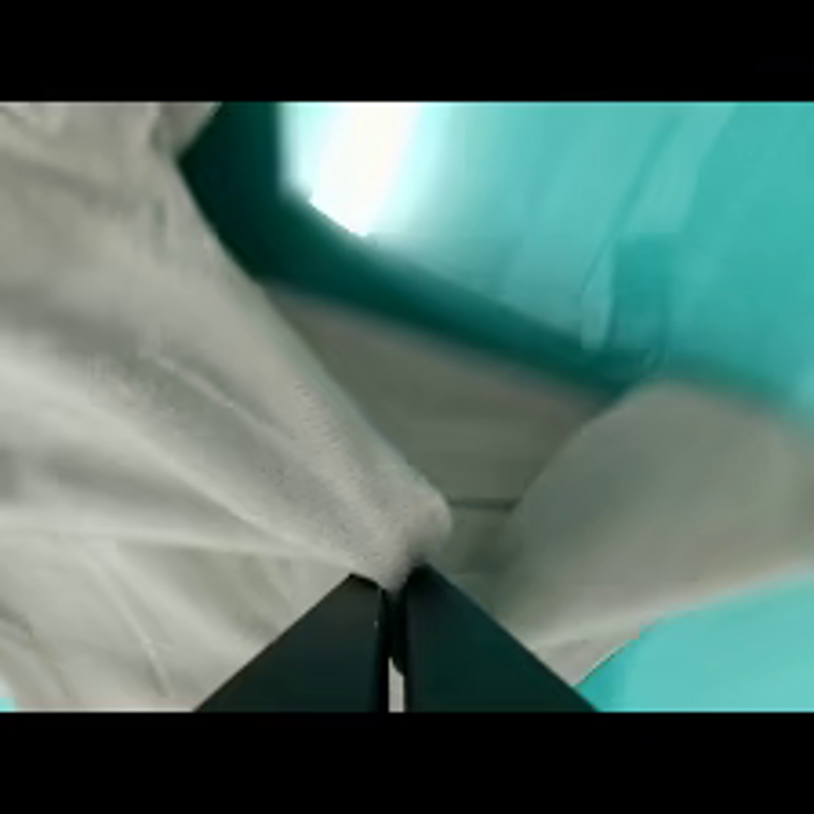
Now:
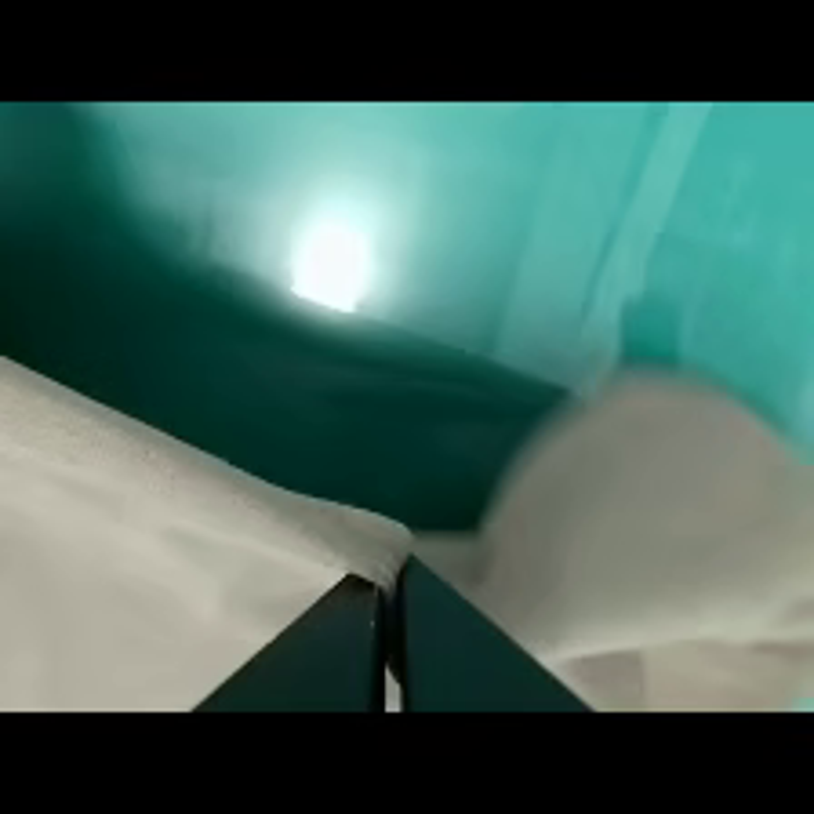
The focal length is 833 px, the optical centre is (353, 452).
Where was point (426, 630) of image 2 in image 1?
on the gripper
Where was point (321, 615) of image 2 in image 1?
on the gripper
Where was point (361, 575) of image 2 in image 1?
on the gripper
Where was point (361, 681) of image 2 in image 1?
on the gripper
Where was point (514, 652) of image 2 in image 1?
on the gripper
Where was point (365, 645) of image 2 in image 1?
on the gripper
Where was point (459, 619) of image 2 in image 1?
on the gripper
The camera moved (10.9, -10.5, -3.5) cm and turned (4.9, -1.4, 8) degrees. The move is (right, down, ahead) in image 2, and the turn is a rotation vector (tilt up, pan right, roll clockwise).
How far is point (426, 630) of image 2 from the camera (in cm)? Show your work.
In image 1: it moves with the camera, so can't triangulate
Depth ~ 12.7 cm
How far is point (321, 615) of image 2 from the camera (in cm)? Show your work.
In image 1: it moves with the camera, so can't triangulate
Depth ~ 13.3 cm
